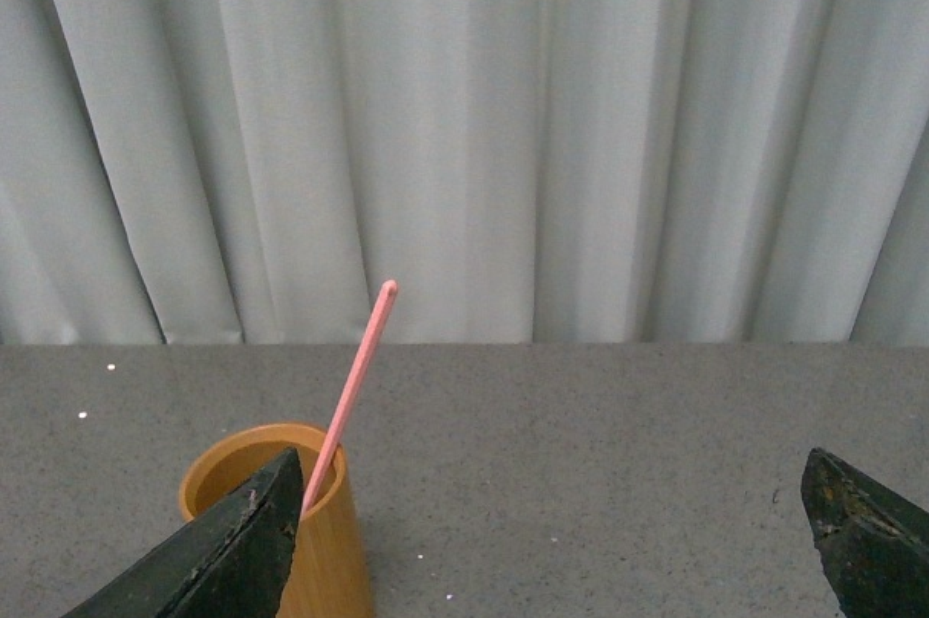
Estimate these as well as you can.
- Across and up/down, how far is the holder seen at <331, 563> from where the TCP is pointing in centimeters? A rough figure will do. Use a full sentence.
- Lining up the fingers on the holder seen at <331, 563> means moving them 9 centimeters to the left and 19 centimeters down.
- Give the depth of the holder seen at <331, 563> relative to the camera. Report lengths in centimeters. A rough figure will do. Use a full sentence.
- The holder seen at <331, 563> sits 31 centimeters from the camera.
